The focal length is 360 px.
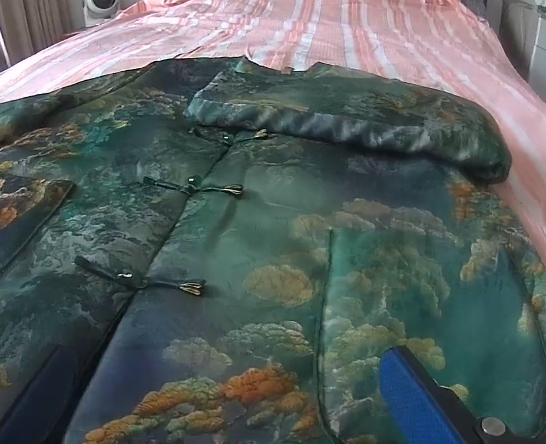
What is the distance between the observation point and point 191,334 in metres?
0.162

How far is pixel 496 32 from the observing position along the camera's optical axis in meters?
1.697

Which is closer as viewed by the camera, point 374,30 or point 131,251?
point 131,251

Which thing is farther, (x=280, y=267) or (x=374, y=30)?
(x=374, y=30)

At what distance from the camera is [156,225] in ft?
0.742

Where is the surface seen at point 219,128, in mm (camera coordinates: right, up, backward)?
(-52, 95, -356)

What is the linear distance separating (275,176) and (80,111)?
0.977 ft

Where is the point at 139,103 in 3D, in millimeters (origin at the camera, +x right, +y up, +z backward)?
(-162, 151, -413)

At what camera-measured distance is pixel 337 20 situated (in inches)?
49.09

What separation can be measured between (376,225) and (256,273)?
0.275ft

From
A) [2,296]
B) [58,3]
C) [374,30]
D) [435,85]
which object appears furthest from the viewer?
[58,3]

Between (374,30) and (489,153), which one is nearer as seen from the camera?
(489,153)

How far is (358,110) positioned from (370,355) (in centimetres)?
24.8

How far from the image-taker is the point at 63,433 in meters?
0.115

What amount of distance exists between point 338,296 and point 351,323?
0.018 m

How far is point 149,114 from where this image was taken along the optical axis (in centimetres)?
38.2

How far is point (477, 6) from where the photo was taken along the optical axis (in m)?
1.449

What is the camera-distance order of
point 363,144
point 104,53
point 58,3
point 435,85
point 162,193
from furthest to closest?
1. point 58,3
2. point 104,53
3. point 435,85
4. point 363,144
5. point 162,193

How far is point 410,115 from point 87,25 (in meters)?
2.384

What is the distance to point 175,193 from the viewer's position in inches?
10.11

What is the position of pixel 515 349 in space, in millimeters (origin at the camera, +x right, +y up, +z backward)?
(131, -63, -150)

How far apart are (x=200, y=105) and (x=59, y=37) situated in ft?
8.291

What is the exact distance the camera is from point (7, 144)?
0.354 meters
